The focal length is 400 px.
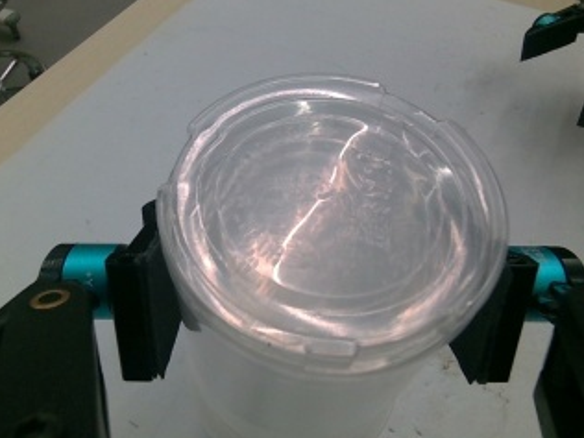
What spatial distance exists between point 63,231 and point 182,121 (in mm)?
124

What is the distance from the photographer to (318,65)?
36.5cm

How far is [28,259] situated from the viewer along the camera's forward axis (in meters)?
0.243

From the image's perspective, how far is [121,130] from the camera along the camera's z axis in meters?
0.307

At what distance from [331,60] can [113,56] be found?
0.213 metres

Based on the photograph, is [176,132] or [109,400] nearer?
[109,400]

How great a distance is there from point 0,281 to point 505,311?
268 millimetres

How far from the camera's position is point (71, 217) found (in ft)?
0.859

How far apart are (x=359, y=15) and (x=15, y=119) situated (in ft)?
1.122

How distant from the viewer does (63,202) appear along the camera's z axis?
0.268 metres

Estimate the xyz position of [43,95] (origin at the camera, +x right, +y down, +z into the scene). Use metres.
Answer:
(-0.228, -0.114, 0.352)

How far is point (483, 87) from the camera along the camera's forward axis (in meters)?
0.363

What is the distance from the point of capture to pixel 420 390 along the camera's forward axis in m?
0.220

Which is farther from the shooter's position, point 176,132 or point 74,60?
point 74,60

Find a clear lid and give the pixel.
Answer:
(331, 209)

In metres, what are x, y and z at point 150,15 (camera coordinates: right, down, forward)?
(-0.153, -0.220, 0.423)

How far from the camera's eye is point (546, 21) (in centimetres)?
30.5

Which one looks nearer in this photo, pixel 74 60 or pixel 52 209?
pixel 52 209
